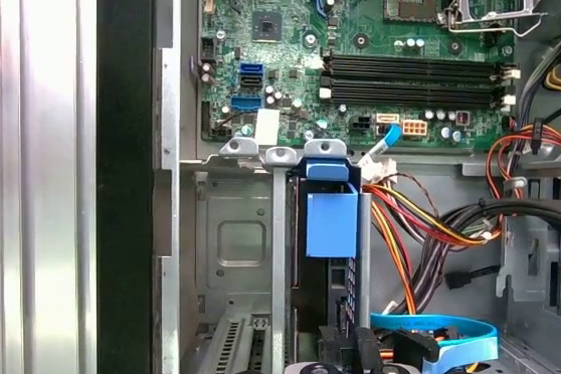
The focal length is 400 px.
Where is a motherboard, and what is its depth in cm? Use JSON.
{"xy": [327, 33], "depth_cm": 29.8}
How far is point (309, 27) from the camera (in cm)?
29.7
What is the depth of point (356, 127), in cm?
29.2
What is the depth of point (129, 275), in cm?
13.8
